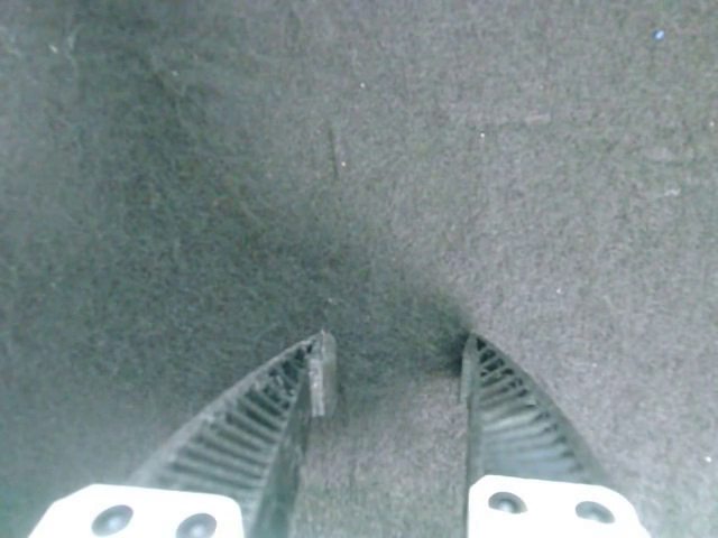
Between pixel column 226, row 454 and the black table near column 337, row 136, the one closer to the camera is pixel column 226, row 454.
